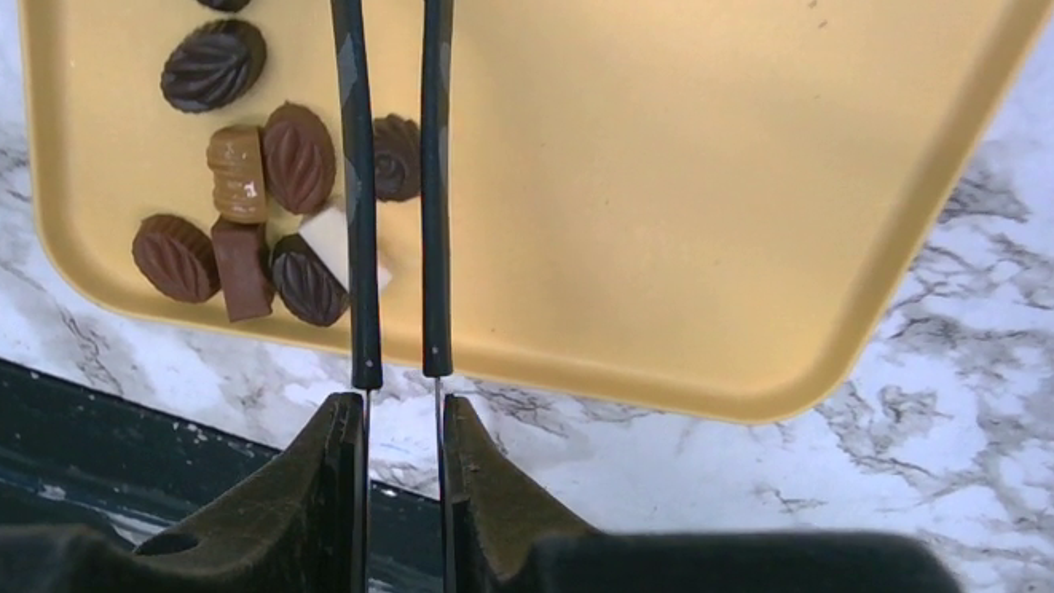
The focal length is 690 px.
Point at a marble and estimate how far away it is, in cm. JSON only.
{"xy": [944, 453], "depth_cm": 29.9}
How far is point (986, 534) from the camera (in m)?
0.322
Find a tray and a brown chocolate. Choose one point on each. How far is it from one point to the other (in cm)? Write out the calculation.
Tray: at (727, 91), depth ~ 22.8 cm
Brown chocolate: at (174, 251), depth ~ 24.4 cm
Difference across the image ~ 19.5 cm
Depth difference = 24.4 - 22.8 = 1.6 cm
Distance = sqrt(difference across the image**2 + depth difference**2) = sqrt(19.5**2 + 1.6**2) = 19.6 cm
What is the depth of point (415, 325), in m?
0.273
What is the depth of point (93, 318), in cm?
27.7
